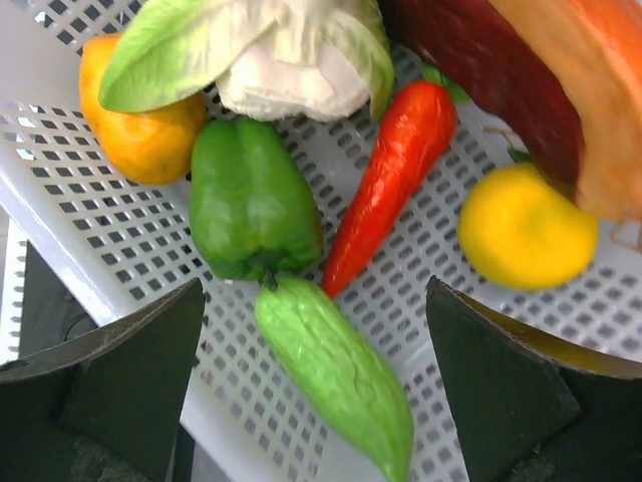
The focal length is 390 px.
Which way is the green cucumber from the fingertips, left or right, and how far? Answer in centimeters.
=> right by 1.1 centimeters
